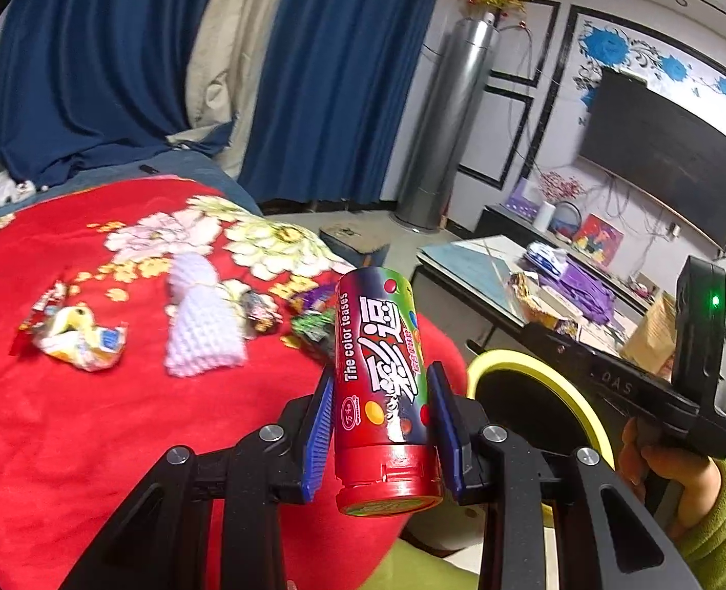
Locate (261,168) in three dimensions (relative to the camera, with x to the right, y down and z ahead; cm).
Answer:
(-61.3, -75.3, 172.1)

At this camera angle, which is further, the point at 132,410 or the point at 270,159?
the point at 270,159

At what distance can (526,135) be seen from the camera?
6.186 ft

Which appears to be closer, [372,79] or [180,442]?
[180,442]

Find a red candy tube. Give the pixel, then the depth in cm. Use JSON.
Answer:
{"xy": [380, 384], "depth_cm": 9.8}

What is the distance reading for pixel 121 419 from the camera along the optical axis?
154mm

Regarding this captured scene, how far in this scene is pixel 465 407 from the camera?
8.9 centimetres

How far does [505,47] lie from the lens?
5.688ft

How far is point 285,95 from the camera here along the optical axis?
149.6cm

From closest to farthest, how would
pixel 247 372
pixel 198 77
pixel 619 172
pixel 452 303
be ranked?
pixel 247 372
pixel 452 303
pixel 198 77
pixel 619 172

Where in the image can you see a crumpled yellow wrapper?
[80, 341]

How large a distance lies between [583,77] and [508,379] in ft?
7.706

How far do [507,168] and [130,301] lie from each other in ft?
8.061

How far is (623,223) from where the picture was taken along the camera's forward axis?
149.2 cm

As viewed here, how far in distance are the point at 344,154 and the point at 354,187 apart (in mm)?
290

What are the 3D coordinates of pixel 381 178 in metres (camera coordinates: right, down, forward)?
(0.137, -0.885, 2.278)

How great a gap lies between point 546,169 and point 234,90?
2044 mm

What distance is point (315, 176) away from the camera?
1.984m

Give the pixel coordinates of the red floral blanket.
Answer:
(73, 435)

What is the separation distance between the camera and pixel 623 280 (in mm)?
1516

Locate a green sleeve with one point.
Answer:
[713, 528]

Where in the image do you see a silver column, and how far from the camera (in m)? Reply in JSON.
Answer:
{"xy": [441, 128], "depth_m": 2.020}
